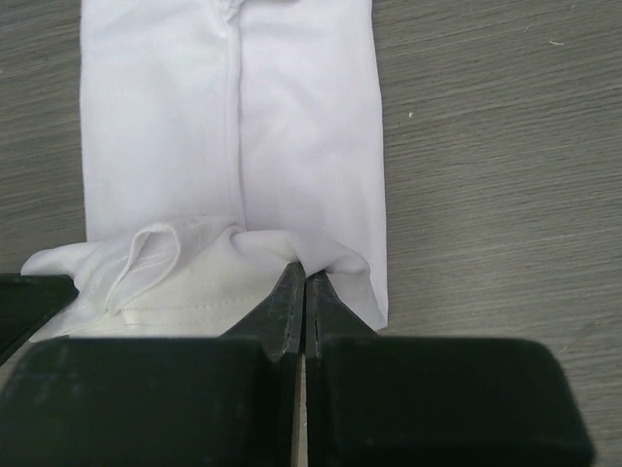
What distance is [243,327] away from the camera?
0.086 metres

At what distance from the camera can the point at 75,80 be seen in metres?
0.273

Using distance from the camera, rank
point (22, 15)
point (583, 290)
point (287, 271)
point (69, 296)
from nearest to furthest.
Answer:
point (287, 271), point (69, 296), point (583, 290), point (22, 15)

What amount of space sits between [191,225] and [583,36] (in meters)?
0.250

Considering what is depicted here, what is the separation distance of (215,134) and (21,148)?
0.152m

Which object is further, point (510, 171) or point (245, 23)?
point (245, 23)

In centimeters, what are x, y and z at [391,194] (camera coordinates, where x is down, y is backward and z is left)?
(-2.4, -23.6, -4.9)

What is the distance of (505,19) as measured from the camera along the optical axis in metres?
0.233

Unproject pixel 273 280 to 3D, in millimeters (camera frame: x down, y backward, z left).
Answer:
(19, -155, 16)

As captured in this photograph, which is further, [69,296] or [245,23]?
[245,23]

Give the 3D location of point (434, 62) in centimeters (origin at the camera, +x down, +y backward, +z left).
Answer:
(-10.7, -23.7, -7.7)

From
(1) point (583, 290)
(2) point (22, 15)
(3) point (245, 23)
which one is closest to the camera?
(1) point (583, 290)

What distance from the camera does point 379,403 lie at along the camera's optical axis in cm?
3.1

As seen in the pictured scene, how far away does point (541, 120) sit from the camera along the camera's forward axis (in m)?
0.226

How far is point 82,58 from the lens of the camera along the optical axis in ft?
0.877

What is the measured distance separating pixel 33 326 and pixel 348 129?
20.0 cm

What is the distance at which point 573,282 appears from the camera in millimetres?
218

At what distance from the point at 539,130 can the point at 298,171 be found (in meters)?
0.147

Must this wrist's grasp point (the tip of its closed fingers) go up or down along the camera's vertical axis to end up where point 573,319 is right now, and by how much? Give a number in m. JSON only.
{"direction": "down", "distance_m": 0.032}

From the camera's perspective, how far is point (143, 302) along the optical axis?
0.586ft

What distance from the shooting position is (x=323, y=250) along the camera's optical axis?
5.68 inches

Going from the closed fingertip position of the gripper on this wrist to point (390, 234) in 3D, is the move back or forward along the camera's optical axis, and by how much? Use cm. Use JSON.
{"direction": "forward", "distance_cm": 8.5}

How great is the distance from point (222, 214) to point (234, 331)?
0.554 feet

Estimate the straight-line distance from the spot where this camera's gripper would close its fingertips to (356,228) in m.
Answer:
0.091

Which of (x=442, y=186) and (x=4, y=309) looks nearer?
(x=4, y=309)

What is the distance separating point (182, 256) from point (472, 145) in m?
0.179

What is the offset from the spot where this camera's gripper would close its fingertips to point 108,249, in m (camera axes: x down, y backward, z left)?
(-0.010, -0.042, 0.100)
